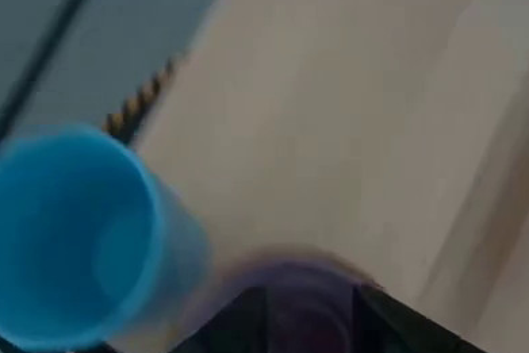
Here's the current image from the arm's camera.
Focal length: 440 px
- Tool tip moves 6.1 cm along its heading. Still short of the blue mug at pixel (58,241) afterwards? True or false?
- True
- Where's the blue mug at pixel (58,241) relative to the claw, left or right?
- With the gripper as reference, the blue mug at pixel (58,241) sits to the left.
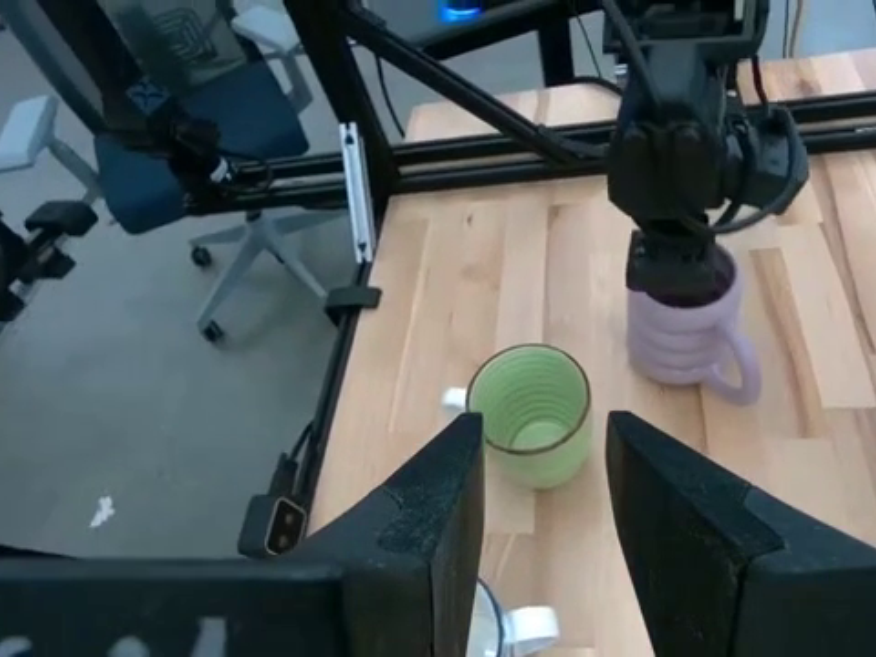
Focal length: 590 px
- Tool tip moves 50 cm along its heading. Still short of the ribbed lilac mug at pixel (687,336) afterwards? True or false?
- False
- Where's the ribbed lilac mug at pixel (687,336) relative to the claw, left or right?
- With the gripper as reference, the ribbed lilac mug at pixel (687,336) sits to the right.
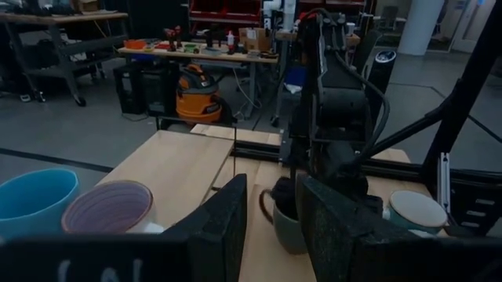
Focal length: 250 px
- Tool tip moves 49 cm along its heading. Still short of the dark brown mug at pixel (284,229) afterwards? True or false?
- False
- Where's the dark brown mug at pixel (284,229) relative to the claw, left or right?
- With the gripper as reference, the dark brown mug at pixel (284,229) sits to the right.
